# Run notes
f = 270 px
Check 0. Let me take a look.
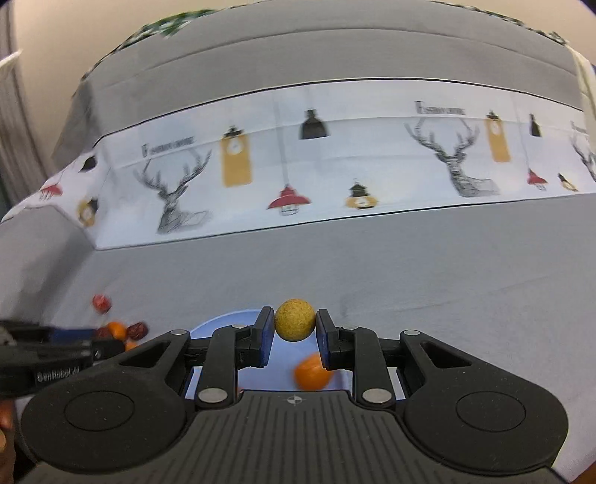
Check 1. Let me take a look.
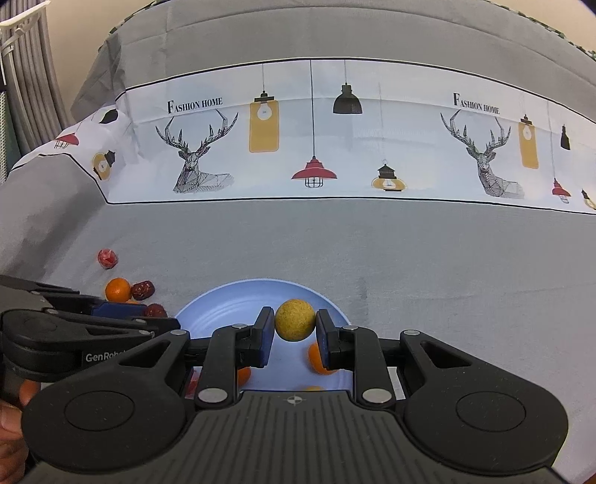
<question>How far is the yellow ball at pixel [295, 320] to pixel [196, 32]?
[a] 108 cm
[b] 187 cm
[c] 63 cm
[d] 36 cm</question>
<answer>c</answer>
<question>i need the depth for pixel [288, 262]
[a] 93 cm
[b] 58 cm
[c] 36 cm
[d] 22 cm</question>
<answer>c</answer>
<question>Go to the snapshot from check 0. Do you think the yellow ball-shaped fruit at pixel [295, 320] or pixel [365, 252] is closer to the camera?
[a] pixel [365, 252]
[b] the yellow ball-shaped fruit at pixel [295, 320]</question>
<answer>b</answer>
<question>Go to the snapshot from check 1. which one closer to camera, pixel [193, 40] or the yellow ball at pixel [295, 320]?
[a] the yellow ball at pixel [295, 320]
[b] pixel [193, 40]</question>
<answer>a</answer>
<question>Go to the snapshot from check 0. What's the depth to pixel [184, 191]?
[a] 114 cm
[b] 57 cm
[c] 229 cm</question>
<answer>b</answer>
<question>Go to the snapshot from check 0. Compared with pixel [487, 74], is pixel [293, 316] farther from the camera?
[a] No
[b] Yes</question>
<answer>a</answer>
